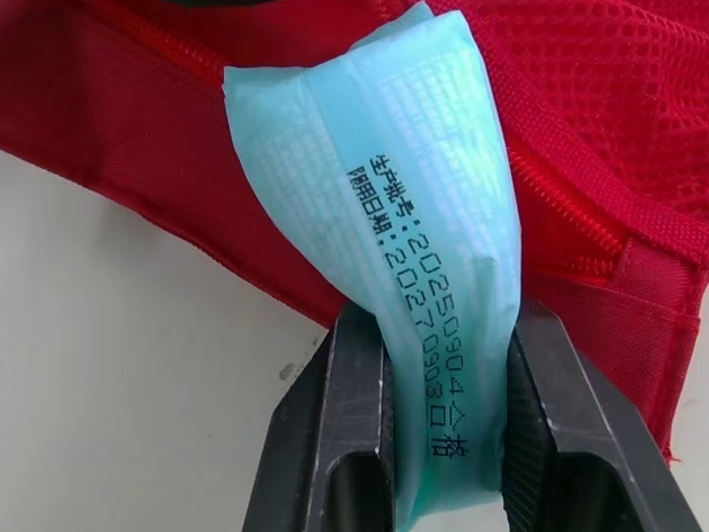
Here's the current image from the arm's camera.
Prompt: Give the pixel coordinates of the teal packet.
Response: column 389, row 161

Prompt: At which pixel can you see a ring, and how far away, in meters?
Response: I can't see the ring here.

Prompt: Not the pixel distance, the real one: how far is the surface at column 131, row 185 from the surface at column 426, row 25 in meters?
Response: About 0.069 metres.

